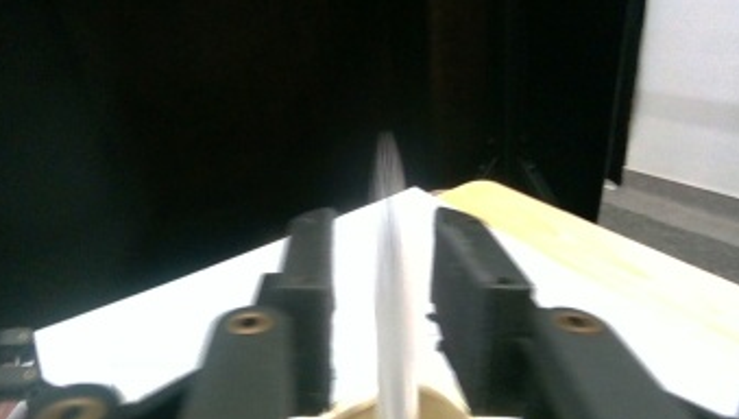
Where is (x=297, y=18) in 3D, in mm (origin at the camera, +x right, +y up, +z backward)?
(-166, 435, -1082)

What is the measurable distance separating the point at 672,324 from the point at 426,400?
0.860 ft

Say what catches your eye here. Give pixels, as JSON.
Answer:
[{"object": "blurred pale rod", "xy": [393, 310]}]

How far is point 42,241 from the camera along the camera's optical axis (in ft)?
3.12

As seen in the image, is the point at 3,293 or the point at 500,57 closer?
the point at 3,293

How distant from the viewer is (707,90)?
4.656 feet

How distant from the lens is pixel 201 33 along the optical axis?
988mm

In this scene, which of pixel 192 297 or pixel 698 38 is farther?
pixel 698 38

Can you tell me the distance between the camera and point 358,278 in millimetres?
405

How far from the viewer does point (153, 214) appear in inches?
41.33

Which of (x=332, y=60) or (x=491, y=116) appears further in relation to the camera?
(x=491, y=116)

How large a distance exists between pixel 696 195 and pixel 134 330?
5.538 feet

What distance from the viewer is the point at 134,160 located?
0.99 m

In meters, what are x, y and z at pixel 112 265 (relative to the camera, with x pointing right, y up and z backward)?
(-0.586, -0.126, -1.038)

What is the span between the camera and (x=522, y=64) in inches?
49.75

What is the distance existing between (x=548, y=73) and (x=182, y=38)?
884mm

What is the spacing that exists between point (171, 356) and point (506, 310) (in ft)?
1.09

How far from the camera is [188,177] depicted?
1.07 m
